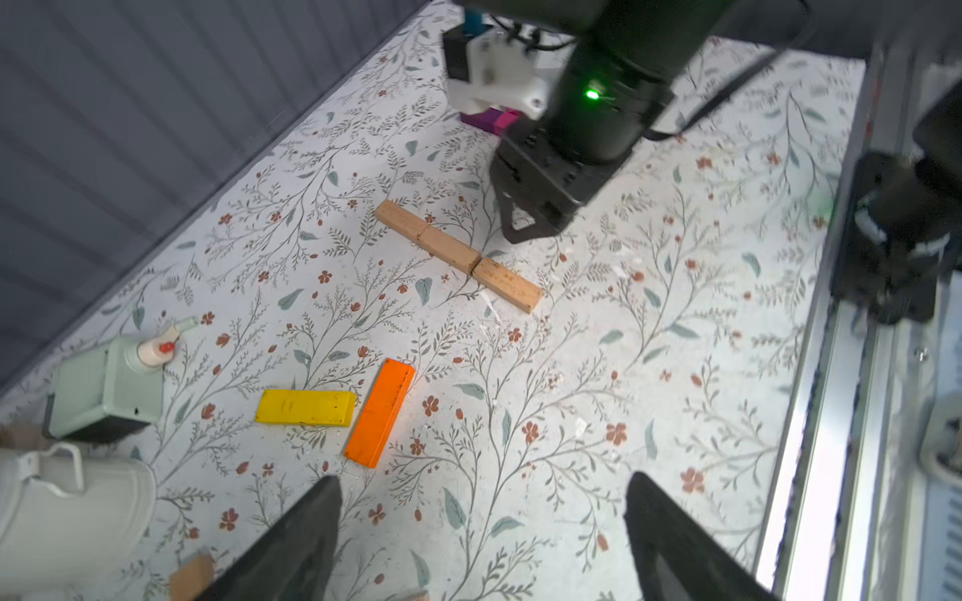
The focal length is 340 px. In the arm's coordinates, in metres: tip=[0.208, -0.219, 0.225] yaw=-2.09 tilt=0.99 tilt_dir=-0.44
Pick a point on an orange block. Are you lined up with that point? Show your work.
Orange block: pixel (379, 411)
Where the gripper would land if lowered vertically: (513, 498)
Offset right in the image: about -0.118 m
Offset up in the image: about 0.066 m
Image right, in the arm's axes = (cos(yaw), sin(yaw)) = (cos(-2.09), sin(-2.09)) = (-0.496, -0.868)
Image up, in the arm's axes = (-sin(yaw), cos(yaw)) = (0.868, -0.496)
Move = offset right * image right + offset up * image up = -0.118 * (-0.496, -0.868) + 0.066 * (0.868, -0.496) = (0.116, 0.070) m
Target = tip + move = (0.208, -0.219) + (0.116, 0.070) = (0.324, -0.149) m
Distance to move = sqrt(0.116^2 + 0.070^2) = 0.135 m
Lined up (within 0.02 m)? 0.135 >= 0.02, so no
